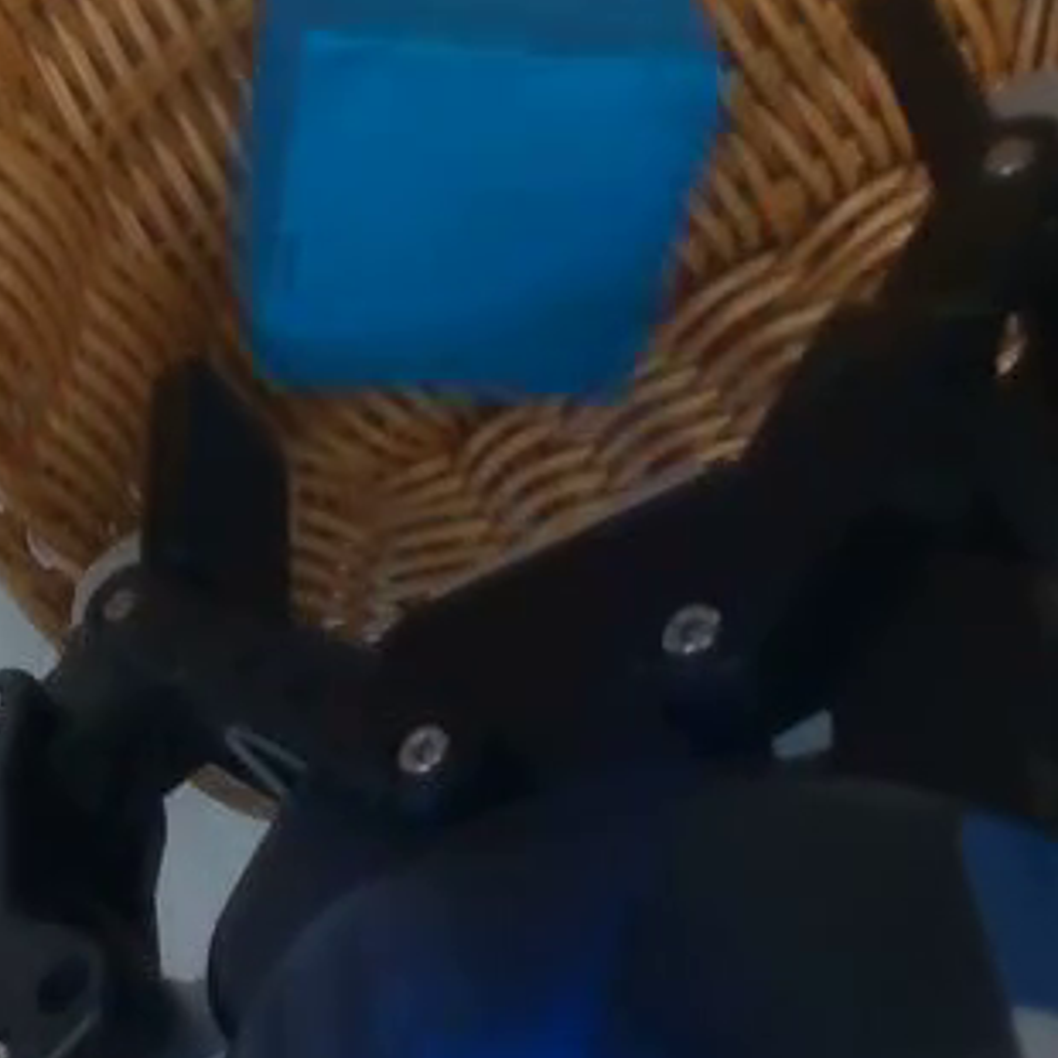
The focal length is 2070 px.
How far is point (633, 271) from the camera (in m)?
0.26
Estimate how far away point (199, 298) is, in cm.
32.3
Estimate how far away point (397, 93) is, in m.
0.24
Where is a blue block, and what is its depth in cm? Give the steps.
Position in the image: (493, 76)
Opposite edges: (249, 123), (704, 163)
Span in the image = √((704 − 249)² + (163 − 123)²) = 457 px
True span ≈ 5.6 cm
Distance from the camera = focal length × true span / span in the image = 2070 × 5.6 / 457 = 25.4 cm
